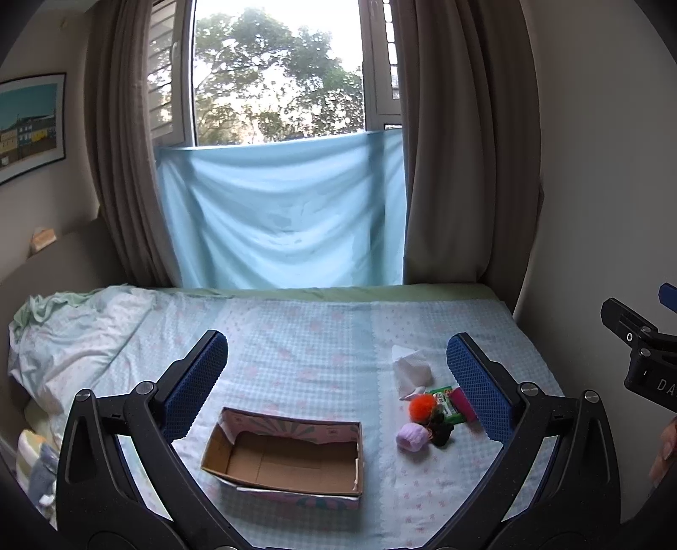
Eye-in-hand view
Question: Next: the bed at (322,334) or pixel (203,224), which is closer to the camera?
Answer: the bed at (322,334)

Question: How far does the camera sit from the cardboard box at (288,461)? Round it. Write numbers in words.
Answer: forty-five centimetres

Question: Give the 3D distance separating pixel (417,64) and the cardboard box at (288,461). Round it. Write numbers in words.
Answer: one hundred twenty-five centimetres

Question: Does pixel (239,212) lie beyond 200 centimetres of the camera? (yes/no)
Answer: no

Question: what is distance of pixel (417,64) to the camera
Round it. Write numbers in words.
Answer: seventy-one centimetres

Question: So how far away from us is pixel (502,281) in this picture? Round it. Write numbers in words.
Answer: one hundred centimetres

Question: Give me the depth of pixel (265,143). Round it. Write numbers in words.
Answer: one hundred ten centimetres

